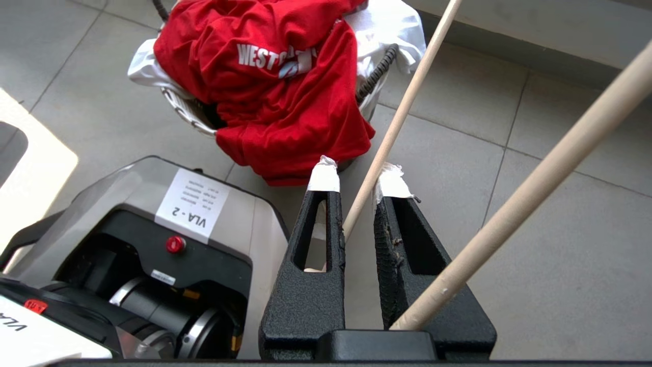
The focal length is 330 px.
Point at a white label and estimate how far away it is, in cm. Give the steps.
Location: (193, 202)
Edge pixels: (179, 232), (204, 176)
Span in the image = sqrt((204 - 179)^2 + (232 - 176)^2) = 61 px
Physical span ≈ 9.7 cm
Depth = focal length * physical span / span in the image = 330 * 9.7 / 61 = 52.5 cm
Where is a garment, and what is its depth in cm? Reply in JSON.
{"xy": [259, 55], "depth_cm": 43.0}
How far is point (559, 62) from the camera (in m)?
0.764
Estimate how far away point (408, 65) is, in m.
0.468
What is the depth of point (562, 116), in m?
0.774
